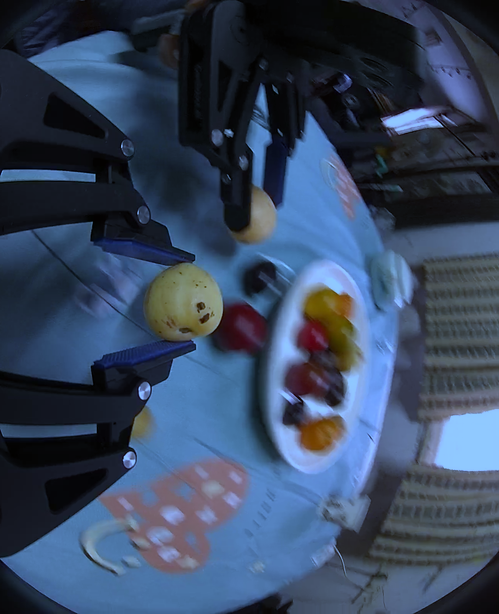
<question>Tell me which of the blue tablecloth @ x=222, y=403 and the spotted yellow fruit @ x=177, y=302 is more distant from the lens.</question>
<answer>the blue tablecloth</answer>
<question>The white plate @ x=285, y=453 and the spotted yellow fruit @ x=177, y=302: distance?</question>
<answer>approx. 16.8 centimeters</answer>
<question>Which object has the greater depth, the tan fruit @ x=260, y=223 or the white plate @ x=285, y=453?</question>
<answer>the white plate</answer>
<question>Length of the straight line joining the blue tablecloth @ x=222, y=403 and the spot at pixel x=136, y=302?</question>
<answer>approx. 10.3 centimeters</answer>
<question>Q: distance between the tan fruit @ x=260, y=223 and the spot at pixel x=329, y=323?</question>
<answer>approx. 14.3 centimeters</answer>
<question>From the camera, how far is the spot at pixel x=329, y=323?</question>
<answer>approx. 24.4 centimeters</answer>
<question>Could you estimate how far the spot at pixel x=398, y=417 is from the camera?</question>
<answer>approx. 80.8 centimeters</answer>
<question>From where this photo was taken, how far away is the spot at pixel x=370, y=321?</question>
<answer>approx. 44.3 centimeters</answer>
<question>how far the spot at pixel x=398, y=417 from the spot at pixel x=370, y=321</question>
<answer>approx. 72.8 centimeters</answer>
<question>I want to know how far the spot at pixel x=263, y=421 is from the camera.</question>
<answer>approx. 20.9 centimeters</answer>
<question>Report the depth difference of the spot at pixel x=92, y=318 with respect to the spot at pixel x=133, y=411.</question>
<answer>approx. 5.3 centimeters</answer>
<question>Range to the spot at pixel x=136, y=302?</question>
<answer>approx. 14.2 centimeters</answer>
